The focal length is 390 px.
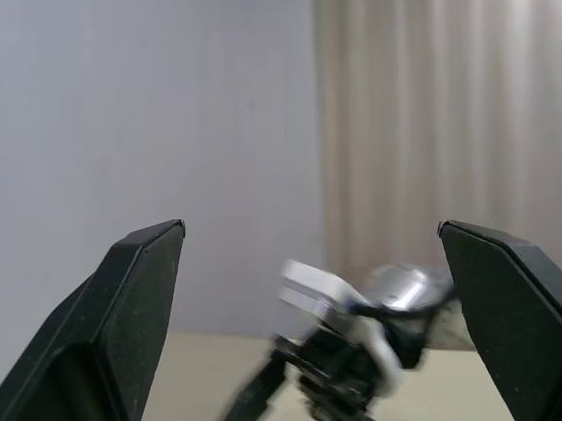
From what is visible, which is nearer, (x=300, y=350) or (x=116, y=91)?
(x=300, y=350)

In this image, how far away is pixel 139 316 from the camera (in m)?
0.071

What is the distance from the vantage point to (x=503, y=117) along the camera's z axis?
1.131 metres

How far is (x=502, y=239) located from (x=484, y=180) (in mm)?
1224

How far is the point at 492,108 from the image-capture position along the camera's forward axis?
3.732 feet

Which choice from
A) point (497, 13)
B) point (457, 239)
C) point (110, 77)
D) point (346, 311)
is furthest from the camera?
point (497, 13)

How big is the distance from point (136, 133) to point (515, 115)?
3.407 feet

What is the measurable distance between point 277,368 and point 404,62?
3.800 ft

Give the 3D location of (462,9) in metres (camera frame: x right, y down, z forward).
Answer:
(0.531, -0.593, 1.128)

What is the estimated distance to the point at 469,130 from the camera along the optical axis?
116.3 centimetres

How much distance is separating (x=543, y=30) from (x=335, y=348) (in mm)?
1230

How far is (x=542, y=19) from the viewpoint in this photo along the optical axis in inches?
42.12

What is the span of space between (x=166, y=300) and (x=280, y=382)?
198 mm

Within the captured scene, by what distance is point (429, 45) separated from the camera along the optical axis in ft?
3.829

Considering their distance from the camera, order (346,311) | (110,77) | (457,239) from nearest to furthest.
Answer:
1. (457,239)
2. (346,311)
3. (110,77)

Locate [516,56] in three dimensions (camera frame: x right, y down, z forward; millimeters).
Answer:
(671, -441, 1102)

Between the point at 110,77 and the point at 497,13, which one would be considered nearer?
the point at 110,77

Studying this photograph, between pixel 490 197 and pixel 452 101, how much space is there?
30.9 centimetres

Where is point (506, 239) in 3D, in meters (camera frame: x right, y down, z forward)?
(0.046, 0.006, 0.080)

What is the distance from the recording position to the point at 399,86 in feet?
3.964

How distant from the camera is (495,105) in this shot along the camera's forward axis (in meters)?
1.134

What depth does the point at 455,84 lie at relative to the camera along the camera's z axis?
3.804 feet

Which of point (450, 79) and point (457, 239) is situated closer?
point (457, 239)
